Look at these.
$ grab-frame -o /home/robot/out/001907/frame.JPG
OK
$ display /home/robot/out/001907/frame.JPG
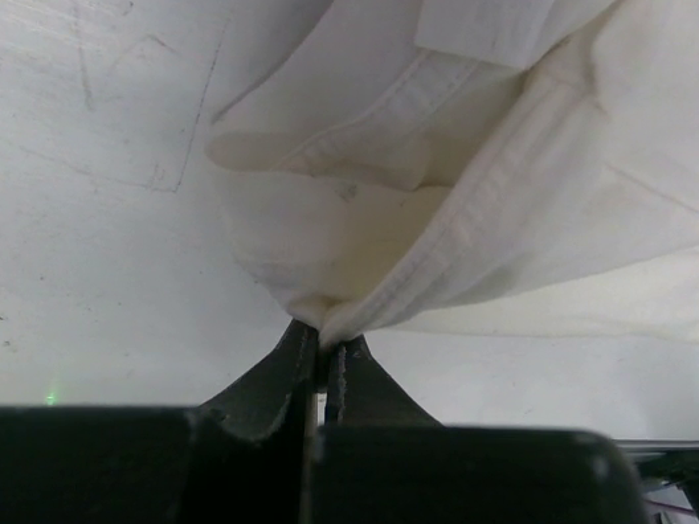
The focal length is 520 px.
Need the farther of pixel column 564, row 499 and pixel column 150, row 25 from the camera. That would be pixel column 150, row 25.
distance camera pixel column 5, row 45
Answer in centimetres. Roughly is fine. 10 cm, roughly.
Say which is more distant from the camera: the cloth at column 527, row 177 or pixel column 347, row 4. The cloth at column 527, row 177 sits farther back.
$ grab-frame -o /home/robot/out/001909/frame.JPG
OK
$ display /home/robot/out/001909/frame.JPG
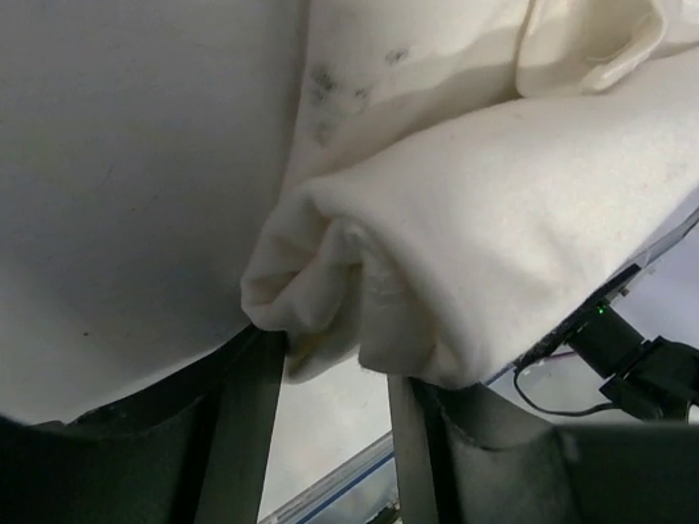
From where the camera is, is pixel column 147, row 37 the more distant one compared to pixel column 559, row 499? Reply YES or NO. YES
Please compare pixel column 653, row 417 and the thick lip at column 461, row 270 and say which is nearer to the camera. The thick lip at column 461, row 270, it seems.
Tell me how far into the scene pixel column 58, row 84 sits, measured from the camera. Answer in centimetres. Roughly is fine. Looks like 7 cm.
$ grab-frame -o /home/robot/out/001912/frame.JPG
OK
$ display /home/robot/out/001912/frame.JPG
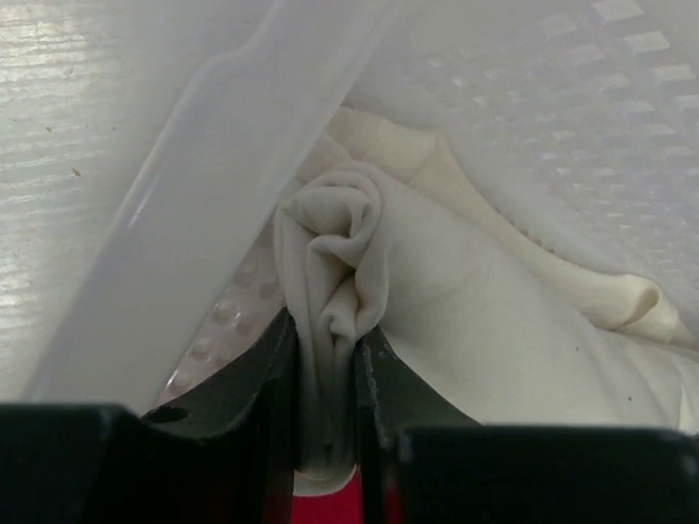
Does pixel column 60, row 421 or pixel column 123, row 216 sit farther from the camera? Pixel column 123, row 216.
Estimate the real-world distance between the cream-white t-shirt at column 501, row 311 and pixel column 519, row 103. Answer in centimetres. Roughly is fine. Close to 8 cm.
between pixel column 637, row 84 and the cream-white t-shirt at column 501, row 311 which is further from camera Pixel column 637, row 84.
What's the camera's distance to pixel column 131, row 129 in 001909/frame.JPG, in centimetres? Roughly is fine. Somewhere near 8 cm.
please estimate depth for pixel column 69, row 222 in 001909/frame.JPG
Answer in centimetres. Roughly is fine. Maybe 8 cm.
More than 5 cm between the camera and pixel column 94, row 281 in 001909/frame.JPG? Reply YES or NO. YES
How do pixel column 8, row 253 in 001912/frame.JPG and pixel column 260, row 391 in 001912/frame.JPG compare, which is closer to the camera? That would be pixel column 260, row 391 in 001912/frame.JPG.
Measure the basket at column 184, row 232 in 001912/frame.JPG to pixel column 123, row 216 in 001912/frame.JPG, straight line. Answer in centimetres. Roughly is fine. Around 2 cm, point to point.
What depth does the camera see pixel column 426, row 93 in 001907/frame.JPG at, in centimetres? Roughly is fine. It's roughly 12 cm from the lens.
